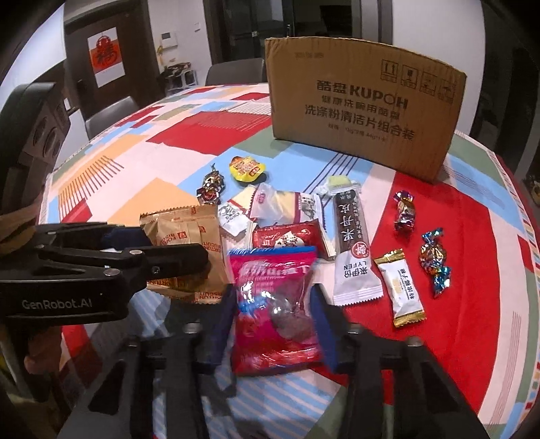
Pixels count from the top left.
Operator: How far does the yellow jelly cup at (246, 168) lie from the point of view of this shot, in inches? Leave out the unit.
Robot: 8.2
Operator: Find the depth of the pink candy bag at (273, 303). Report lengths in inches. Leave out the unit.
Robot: 4.1
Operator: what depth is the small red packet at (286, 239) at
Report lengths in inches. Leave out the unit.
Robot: 5.6
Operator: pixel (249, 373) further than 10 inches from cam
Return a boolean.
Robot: False
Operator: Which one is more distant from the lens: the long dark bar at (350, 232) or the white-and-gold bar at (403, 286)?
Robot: long dark bar
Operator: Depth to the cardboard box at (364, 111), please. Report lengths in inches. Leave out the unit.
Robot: 7.3
